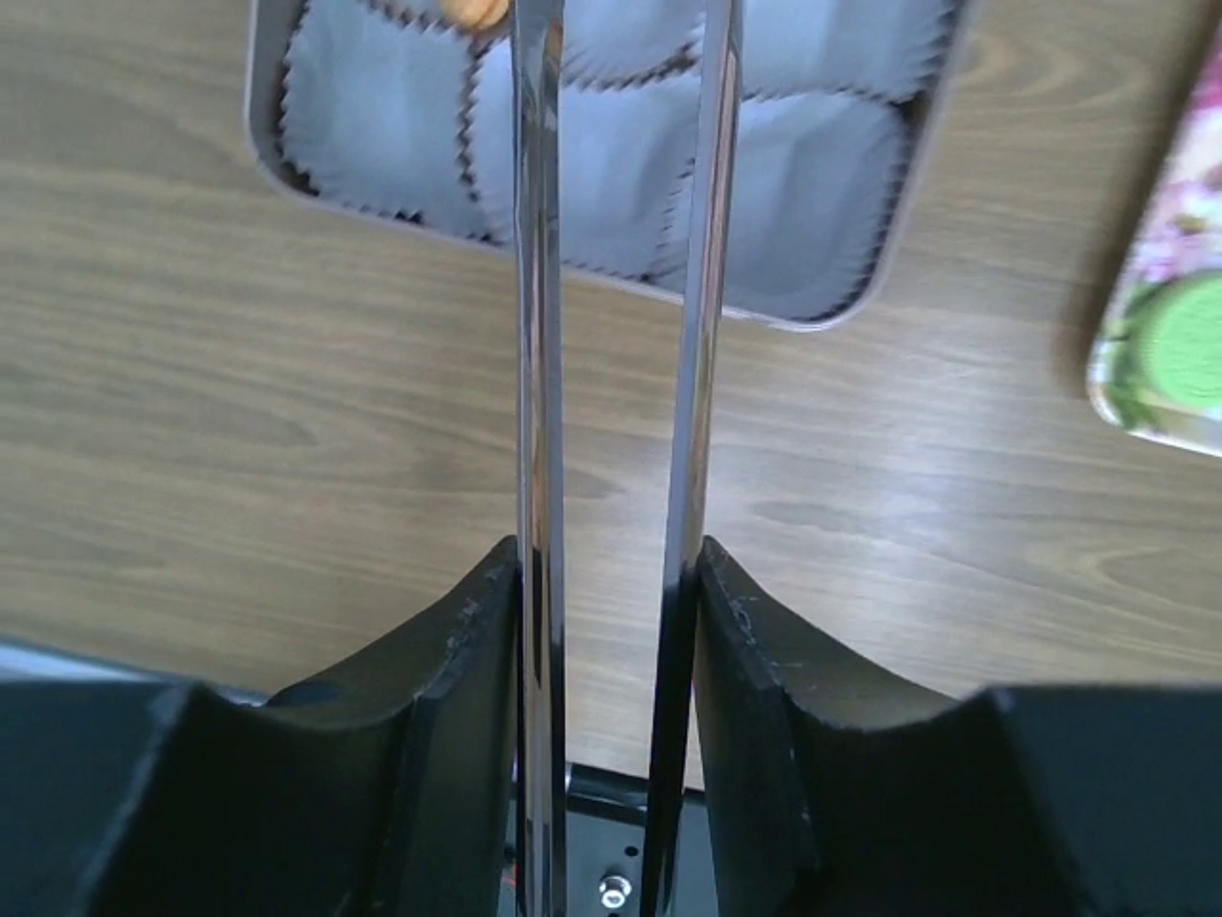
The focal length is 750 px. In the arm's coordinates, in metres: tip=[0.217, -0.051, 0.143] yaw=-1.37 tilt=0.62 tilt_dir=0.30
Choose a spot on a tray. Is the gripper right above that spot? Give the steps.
Tray: at (270, 71)
Where the gripper would land: (640, 415)
Gap right in the picture ≈ -0.102 m
Gap up in the picture ≈ 0.110 m
Picture right, in the arm's axes = (cos(yaw), sin(yaw)) = (cos(-1.37), sin(-1.37)) = (0.199, -0.980)
Picture up, in the arm's axes = (-sin(yaw), cos(yaw)) = (0.980, 0.199)
Move = gap right × picture right + gap up × picture up = -0.102 × (0.199, -0.980) + 0.110 × (0.980, 0.199) = (0.088, 0.122) m
Target = tip + move = (0.217, -0.051) + (0.088, 0.122) = (0.305, 0.071) m
Distance to move = √(0.088² + 0.122²) = 0.150 m
Lined up (within 0.02 m)? 0.150 ≥ 0.02, so no
